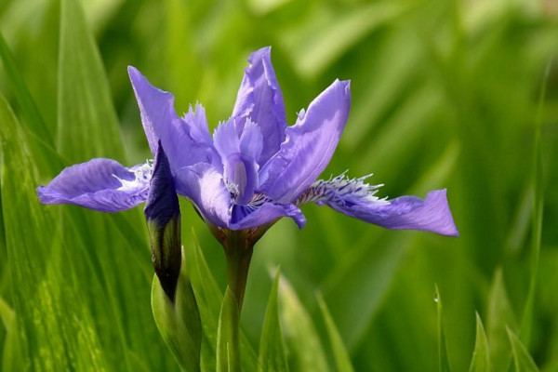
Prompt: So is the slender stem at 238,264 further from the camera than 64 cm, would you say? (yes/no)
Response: No

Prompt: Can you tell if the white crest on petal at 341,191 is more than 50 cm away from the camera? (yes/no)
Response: No

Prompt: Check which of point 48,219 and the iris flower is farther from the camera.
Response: Point 48,219

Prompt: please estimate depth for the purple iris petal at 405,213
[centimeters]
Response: 29.1 cm

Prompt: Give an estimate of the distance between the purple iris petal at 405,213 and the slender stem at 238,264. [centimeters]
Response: 4.0 cm

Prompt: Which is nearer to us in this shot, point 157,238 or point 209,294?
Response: Point 157,238

